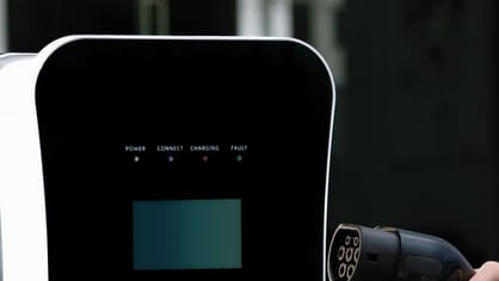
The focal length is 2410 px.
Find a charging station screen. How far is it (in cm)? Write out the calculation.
Pixel: (188, 234)
Edges: (134, 236), (240, 233)
Apparent size = √((240 − 134)² + (236 − 233)²) = 106 px
Actual size ≈ 9.5 cm
Depth = focal length × actual size / apparent size = 2410 × 9.5 / 106 = 216.0 cm
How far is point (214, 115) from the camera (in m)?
2.139
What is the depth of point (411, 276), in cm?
227.0
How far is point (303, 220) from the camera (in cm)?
216.8
